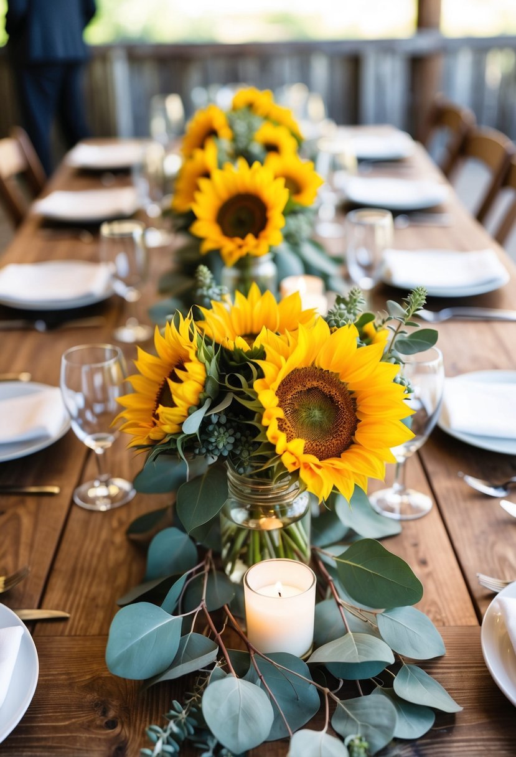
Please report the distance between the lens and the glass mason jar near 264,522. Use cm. Depth: 134 cm.
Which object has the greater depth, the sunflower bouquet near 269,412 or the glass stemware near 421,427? The glass stemware.
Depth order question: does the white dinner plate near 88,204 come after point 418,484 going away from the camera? yes
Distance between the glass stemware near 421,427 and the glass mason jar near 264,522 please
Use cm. About 26 cm, straight-line.
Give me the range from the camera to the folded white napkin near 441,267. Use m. The folded white napkin near 441,267 sits about 2.17 m away.
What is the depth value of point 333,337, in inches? Around 50 in.
